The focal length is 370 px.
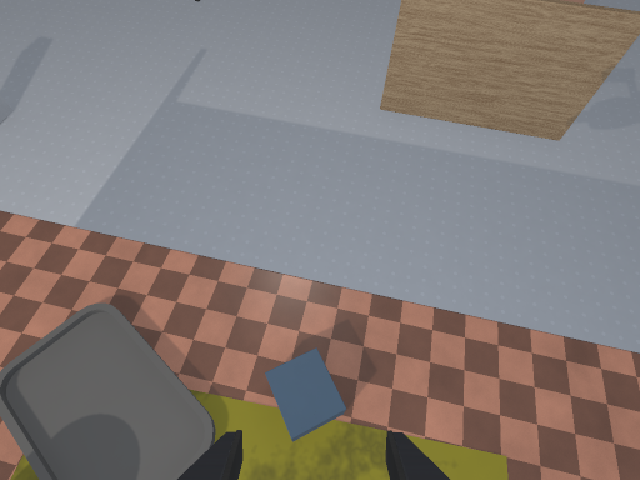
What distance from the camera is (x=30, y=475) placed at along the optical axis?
313mm

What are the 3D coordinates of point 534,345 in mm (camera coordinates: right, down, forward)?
(221, 109, 386)

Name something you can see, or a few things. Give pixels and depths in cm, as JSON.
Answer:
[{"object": "block", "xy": [305, 394], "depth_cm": 32.1}, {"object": "tray", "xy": [101, 404], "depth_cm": 34.0}]

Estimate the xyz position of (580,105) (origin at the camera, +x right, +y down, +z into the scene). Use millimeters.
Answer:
(1161, -599, 1666)

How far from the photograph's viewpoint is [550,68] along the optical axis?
1563mm

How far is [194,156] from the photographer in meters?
1.709

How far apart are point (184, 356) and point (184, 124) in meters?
1.687

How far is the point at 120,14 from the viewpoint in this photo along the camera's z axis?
2.333 meters

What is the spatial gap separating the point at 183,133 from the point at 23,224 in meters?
1.462

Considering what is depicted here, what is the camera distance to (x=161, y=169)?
65.46 inches

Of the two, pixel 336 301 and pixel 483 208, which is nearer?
pixel 336 301

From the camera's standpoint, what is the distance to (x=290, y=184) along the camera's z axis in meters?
1.639

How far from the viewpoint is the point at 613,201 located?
5.387ft

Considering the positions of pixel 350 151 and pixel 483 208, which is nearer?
pixel 483 208

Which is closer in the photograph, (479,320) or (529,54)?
(479,320)

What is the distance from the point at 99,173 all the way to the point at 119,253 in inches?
57.13

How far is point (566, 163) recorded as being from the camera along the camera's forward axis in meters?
1.760

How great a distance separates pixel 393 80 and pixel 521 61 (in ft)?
1.772
